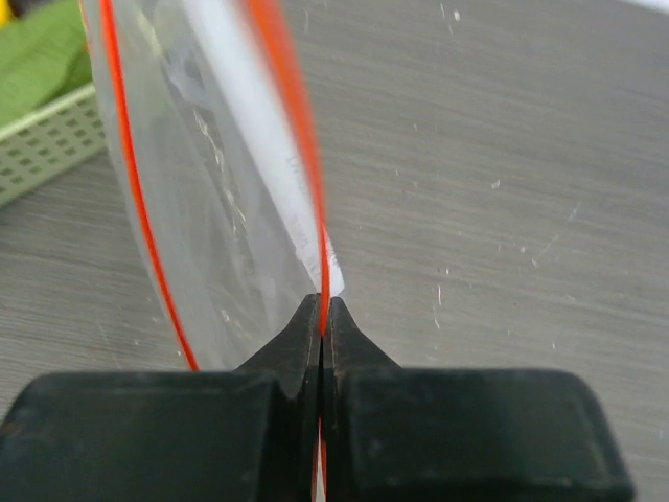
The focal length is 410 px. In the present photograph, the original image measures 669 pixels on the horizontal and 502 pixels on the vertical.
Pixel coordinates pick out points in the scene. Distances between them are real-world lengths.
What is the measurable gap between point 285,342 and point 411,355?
0.287 meters

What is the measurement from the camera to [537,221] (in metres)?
0.421

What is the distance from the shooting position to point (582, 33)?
0.496 m

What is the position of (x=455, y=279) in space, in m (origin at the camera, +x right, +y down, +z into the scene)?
(0.120, 0.023, 0.390)

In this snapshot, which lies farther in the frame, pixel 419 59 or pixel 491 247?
pixel 419 59

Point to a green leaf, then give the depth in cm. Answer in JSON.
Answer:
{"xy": [37, 53], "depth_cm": 28.6}

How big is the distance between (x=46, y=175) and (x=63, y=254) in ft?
0.222

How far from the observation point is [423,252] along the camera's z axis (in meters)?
0.391

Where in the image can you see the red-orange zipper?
(296,116)

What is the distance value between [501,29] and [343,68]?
0.674 ft

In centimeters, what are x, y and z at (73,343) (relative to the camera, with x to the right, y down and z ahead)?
(-20.1, 6.9, 32.1)

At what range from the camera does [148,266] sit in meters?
0.344

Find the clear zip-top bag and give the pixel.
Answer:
[208, 208]

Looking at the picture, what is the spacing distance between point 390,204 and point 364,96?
119 mm

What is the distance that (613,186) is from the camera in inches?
17.67

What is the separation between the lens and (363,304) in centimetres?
36.9

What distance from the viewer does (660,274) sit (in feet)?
1.417

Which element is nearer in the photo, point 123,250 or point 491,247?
point 123,250

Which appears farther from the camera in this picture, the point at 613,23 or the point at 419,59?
the point at 613,23

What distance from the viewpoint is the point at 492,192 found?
420 millimetres
